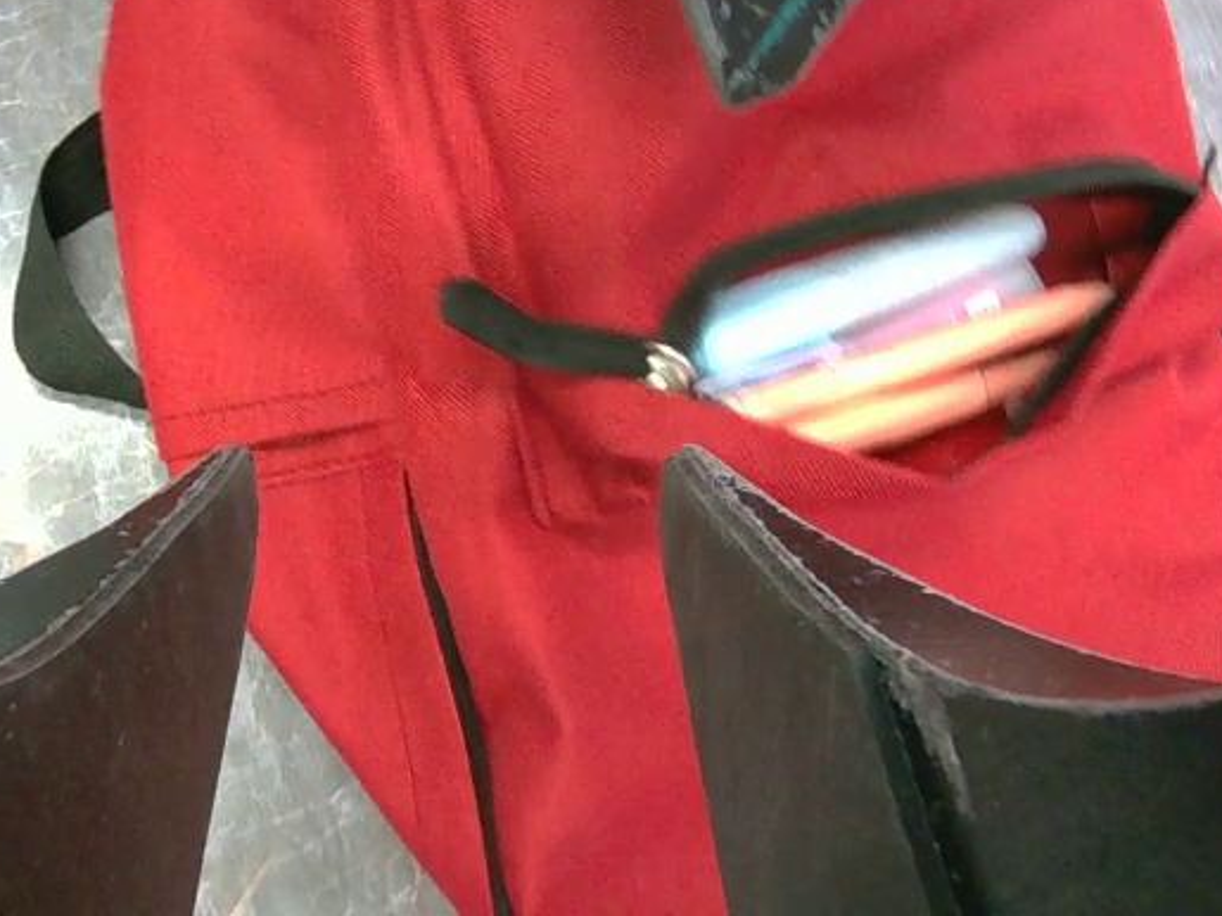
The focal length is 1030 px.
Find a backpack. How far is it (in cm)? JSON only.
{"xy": [435, 181], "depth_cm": 22.7}
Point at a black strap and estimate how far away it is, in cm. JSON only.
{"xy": [65, 352], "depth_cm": 27.2}
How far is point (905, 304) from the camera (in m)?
0.256
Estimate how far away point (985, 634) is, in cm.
8.1
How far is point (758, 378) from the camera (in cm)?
23.3
